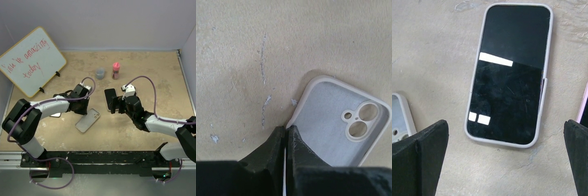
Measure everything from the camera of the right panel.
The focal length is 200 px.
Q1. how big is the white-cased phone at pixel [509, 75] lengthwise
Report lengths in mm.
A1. 151 mm

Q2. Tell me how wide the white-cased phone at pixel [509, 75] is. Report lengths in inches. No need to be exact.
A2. 3 in

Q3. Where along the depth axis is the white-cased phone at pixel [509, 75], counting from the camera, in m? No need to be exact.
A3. 0.20 m

